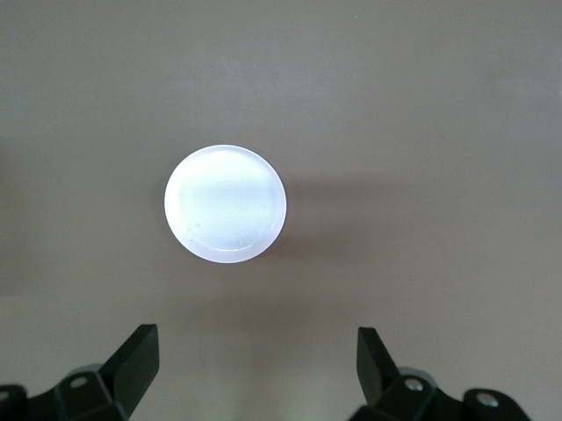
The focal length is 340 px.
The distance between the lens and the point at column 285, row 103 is 50.7 centimetres.
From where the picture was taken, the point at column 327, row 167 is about 53.1 centimetres away.
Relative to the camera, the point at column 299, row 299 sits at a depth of 57.7 centimetres.
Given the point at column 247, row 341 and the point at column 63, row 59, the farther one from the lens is the point at column 247, row 341.
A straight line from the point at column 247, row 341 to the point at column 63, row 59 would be 52.3 centimetres long.
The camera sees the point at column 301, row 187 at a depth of 53.6 centimetres.
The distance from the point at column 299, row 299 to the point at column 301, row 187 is 19.2 centimetres.
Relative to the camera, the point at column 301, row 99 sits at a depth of 50.7 centimetres.
